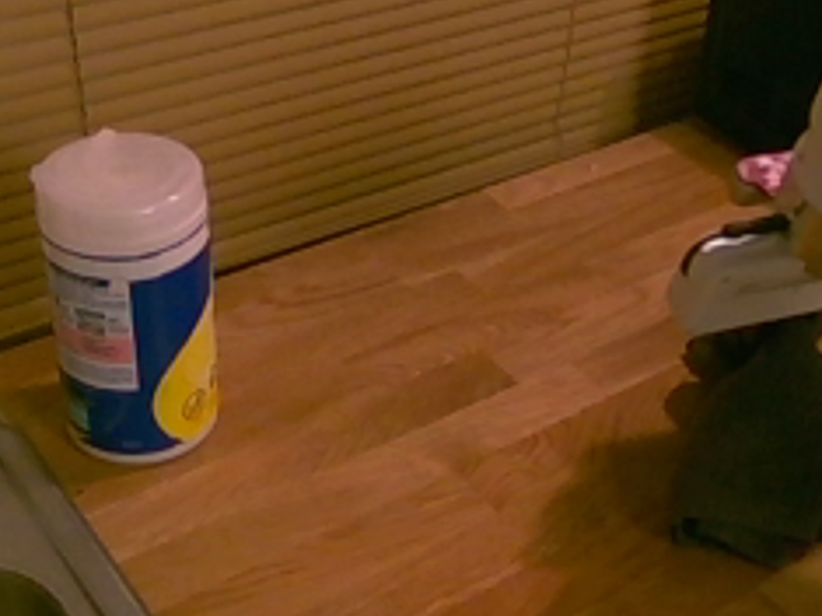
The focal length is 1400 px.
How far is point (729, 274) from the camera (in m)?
0.876
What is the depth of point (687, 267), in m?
0.883
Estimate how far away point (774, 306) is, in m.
0.925
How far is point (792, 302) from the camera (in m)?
0.929
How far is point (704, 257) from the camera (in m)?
0.877
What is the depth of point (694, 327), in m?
0.915
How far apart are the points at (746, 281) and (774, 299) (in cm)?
3.9
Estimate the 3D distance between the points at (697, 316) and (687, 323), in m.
0.009
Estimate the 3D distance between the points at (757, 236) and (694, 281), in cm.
5.0
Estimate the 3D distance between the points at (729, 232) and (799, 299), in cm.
9.4
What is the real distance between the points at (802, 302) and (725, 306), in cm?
6.2
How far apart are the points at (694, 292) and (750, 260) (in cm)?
4.2
